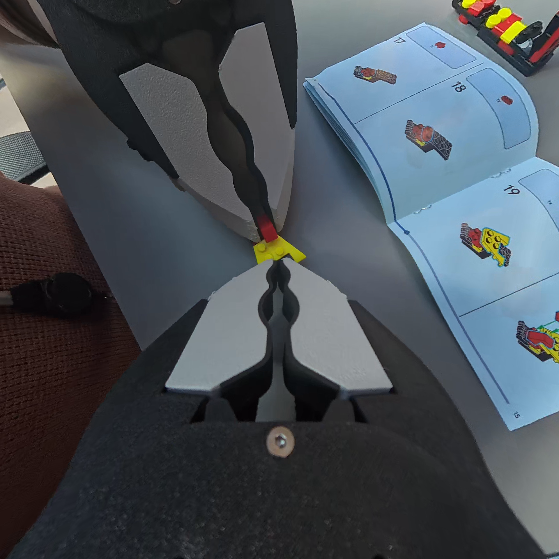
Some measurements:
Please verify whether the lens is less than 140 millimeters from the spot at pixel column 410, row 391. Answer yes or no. Yes.
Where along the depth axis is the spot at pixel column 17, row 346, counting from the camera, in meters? 0.131 meters.
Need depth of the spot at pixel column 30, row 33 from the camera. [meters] 0.167 meters.
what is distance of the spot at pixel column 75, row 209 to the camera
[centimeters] 18.8 centimeters.
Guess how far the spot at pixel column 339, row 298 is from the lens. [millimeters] 96 millimeters.
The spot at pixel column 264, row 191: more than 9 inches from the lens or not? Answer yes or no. No.
